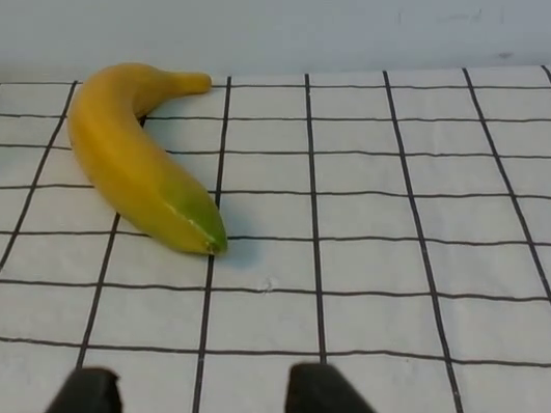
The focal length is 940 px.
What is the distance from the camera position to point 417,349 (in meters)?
0.384

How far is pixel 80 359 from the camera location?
0.376 meters

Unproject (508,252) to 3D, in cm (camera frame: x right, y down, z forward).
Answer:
(10.4, 2.1, 43.9)

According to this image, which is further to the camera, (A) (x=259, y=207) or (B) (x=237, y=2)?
(B) (x=237, y=2)

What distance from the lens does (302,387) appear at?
111mm

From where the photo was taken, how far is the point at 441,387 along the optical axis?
367mm

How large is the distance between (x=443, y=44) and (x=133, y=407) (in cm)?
33.5

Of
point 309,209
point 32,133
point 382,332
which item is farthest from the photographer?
point 32,133

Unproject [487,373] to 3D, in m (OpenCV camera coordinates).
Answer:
(0.080, 0.064, 0.374)

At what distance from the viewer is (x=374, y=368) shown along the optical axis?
0.374 m

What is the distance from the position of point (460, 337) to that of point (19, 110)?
30.3 cm

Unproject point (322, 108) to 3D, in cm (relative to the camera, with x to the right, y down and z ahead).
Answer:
(2.7, -5.8, 55.8)

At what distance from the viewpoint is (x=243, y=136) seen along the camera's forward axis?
53.1 cm

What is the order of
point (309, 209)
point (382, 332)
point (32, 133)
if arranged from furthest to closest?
point (32, 133) > point (309, 209) > point (382, 332)

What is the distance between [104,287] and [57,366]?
0.170ft

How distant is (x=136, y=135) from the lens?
0.460 metres

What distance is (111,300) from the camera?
40.7 cm

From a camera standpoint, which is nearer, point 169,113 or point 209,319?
point 209,319

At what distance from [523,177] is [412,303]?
0.400 feet

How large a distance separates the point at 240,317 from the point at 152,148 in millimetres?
102

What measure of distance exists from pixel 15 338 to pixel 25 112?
0.685 ft

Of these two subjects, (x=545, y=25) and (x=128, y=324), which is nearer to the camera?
(x=128, y=324)

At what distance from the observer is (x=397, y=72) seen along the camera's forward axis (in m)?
0.598
